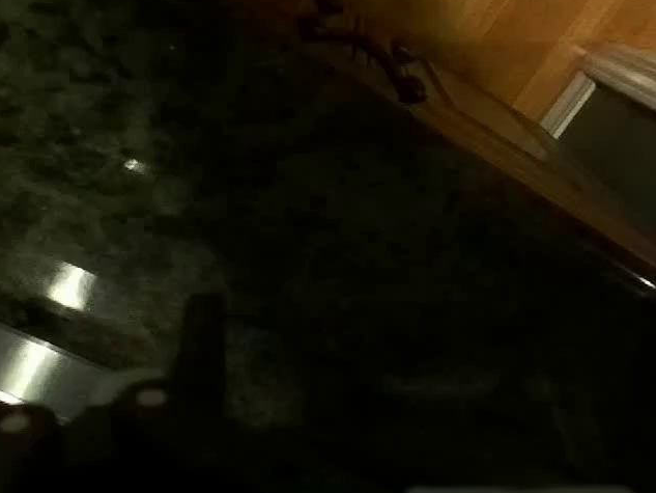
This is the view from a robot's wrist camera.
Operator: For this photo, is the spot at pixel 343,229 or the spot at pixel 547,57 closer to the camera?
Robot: The spot at pixel 343,229.
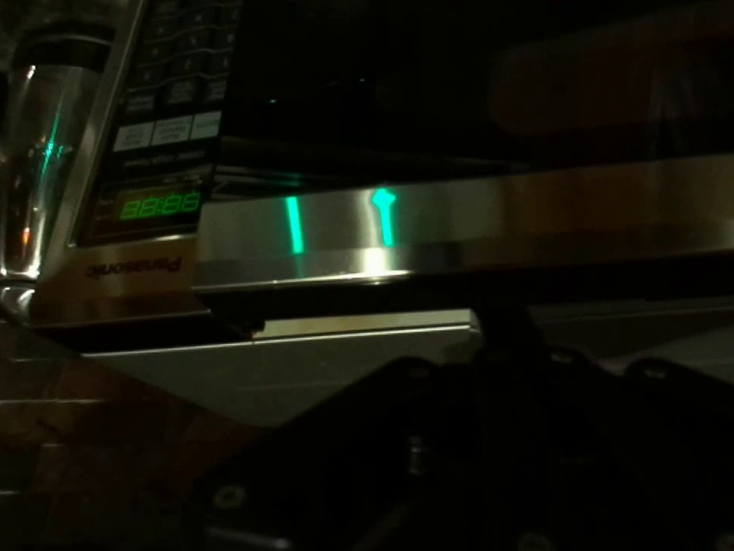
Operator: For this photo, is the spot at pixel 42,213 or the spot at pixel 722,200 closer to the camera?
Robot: The spot at pixel 722,200.
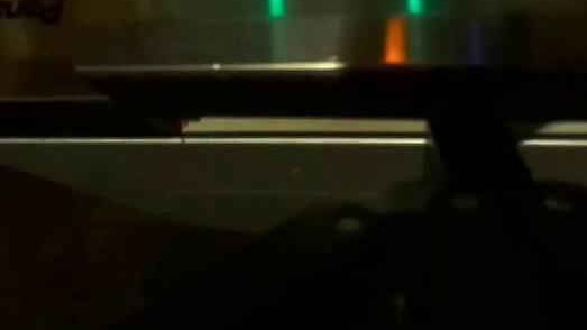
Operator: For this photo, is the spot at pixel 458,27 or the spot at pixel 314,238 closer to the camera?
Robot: The spot at pixel 314,238.
